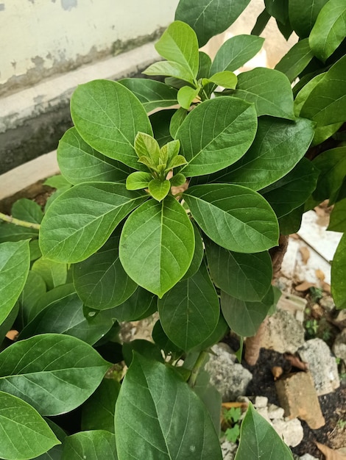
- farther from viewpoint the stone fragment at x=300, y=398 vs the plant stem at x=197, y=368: the stone fragment
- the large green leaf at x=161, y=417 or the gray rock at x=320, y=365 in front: the large green leaf
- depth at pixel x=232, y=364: 1.330 metres
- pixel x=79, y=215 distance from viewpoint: 0.777 metres
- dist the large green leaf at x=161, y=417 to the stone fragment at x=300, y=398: 0.589 metres
